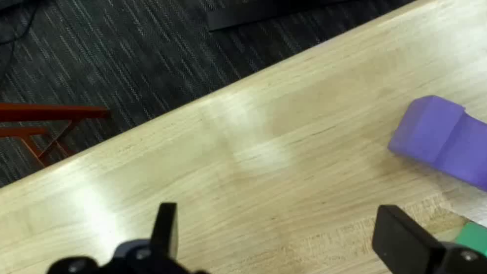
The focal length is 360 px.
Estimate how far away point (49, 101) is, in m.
1.40
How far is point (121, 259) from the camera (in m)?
0.11
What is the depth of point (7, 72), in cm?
141.6
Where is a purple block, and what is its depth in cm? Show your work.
Location: (471, 149)
Endpoints: (455, 176), (479, 120)
Size in the image = sqrt((479 - 455)^2 + (176 - 120)^2) = 61 px
Physical size: about 3.5 cm
Depth = focal length * physical size / size in the image = 360 * 3.5 / 61 = 20.7 cm
